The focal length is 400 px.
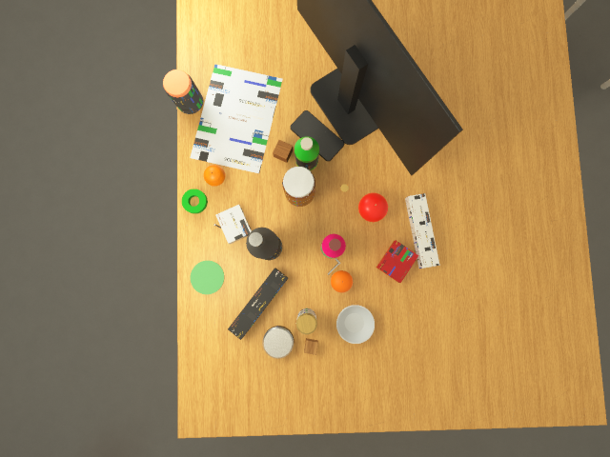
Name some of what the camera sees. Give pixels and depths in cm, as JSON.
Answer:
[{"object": "jar", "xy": [298, 186], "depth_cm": 102.9}, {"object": "monitor", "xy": [376, 83], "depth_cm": 94.7}, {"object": "bottle", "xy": [307, 152], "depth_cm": 104.9}]

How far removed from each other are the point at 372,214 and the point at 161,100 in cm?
137.4

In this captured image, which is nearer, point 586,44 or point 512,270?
point 512,270

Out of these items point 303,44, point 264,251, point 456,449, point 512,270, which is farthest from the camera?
point 456,449

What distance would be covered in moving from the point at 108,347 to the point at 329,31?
1.648 meters

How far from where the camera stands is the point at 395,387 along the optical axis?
3.669 ft

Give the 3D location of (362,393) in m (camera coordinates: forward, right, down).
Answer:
(1.118, 0.159, 0.457)

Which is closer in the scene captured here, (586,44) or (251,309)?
(251,309)

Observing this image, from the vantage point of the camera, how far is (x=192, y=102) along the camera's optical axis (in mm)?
1133

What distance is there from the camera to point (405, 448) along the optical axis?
1.801 metres

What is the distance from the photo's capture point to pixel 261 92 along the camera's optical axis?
1206mm

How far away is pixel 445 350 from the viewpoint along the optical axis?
1.127m

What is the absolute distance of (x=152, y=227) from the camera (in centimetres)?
191.1

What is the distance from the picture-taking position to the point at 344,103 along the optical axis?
1153 millimetres

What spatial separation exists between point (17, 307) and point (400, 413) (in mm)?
1779

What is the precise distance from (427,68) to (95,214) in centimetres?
158.8

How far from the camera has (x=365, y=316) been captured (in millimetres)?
1128

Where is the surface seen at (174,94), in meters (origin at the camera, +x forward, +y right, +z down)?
(1.074, -0.345, -0.355)
